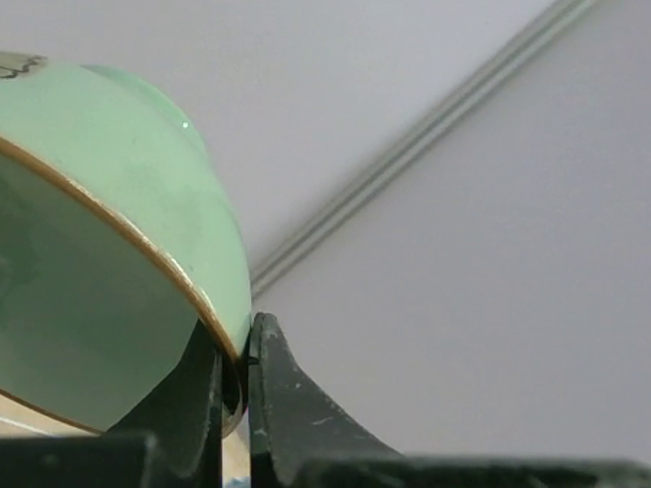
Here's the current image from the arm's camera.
(1) is the tilted pale green bowl seen at (10, 238) behind the spot at pixel (478, 344) depth-wise
Answer in JSON.
Solution: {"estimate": false}
(2) Depth to the spot at pixel (31, 283), please. (in centimetres) Answer in JSON.
Solution: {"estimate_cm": 18.0}
(3) Let me know whether the spot at pixel (205, 231) is farther from the camera than 6cm. Answer in JSON.
Solution: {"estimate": true}
(4) From the spot at pixel (478, 344), how far is the tilted pale green bowl seen at (10, 238) (centimetres)? Answer in JSON.
Solution: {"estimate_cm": 76.9}
(5) Please compute the straight-line distance between the spot at pixel (517, 22) and the spot at pixel (80, 94). (in centimetres) Answer in JSON.
Solution: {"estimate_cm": 84.8}
